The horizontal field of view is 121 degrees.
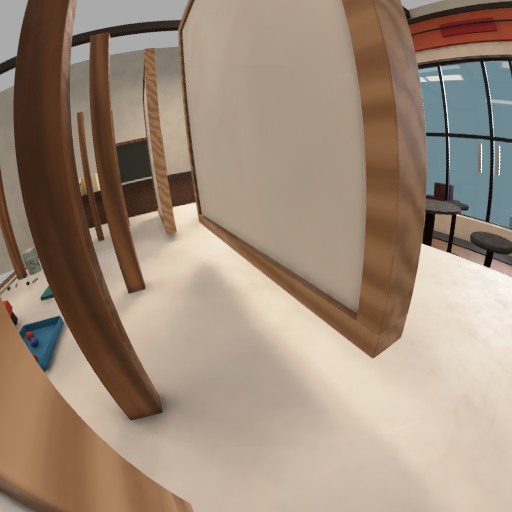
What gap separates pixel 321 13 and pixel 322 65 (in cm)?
6.6

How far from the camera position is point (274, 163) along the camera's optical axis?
33.8 centimetres

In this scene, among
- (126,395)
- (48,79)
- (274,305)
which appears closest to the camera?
(48,79)

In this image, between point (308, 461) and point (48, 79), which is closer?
point (48, 79)

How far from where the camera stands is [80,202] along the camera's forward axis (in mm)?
215

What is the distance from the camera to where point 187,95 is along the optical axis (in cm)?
71.0

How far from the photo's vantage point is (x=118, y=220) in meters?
0.63

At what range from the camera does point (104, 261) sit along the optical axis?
40.20 inches

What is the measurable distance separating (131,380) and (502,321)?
2.510ft

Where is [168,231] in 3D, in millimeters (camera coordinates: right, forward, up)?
(-454, 1202, 127)

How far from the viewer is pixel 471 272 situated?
57.3 cm

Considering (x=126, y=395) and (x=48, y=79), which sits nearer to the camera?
(x=48, y=79)

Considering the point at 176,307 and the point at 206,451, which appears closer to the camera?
the point at 206,451

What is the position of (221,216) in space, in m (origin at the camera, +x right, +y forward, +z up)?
(-0.094, 0.656, 0.108)

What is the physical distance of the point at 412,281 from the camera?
216 millimetres

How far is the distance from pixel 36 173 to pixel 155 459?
1.248 feet

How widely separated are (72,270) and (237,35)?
0.46m

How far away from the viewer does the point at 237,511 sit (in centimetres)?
16.9

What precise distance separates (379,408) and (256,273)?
539mm

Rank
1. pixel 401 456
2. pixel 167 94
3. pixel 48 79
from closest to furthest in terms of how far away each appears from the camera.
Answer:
1. pixel 48 79
2. pixel 401 456
3. pixel 167 94

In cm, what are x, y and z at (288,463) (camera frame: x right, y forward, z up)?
(4.2, 23.0, -26.5)

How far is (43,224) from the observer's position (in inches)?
7.10

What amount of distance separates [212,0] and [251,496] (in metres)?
0.91
